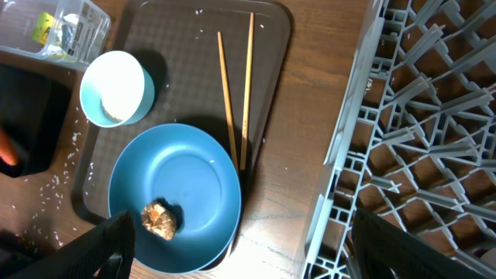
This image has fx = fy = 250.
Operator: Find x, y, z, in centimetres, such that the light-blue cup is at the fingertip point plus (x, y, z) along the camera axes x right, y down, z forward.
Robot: (-21.3, -11.8, 32.4)
